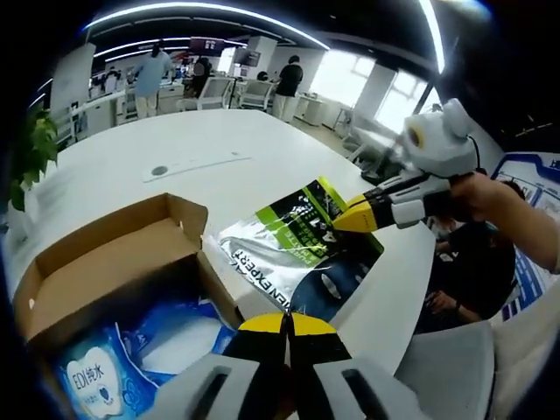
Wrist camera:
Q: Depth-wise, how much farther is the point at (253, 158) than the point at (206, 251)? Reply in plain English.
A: Approximately 23.5 cm.
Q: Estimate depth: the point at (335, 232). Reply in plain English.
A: About 19.2 cm from the camera.
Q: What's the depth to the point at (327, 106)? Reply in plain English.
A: The point at (327, 106) sits about 381.5 cm away.
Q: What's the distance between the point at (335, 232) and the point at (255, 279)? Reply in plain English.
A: Straight line: 9.9 cm.
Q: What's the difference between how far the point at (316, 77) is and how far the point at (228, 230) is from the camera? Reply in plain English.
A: Estimated 343.8 cm.
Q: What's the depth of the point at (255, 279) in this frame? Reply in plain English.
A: Looks like 14.0 cm.
